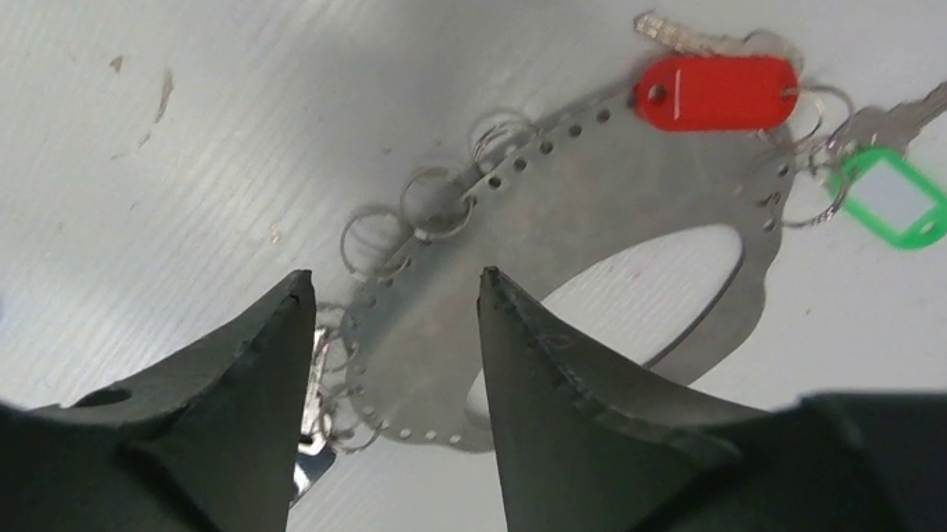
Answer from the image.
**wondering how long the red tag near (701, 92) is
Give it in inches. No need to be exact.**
2

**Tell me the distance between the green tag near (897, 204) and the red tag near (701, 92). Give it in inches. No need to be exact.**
3

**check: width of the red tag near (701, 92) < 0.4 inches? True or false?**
False.

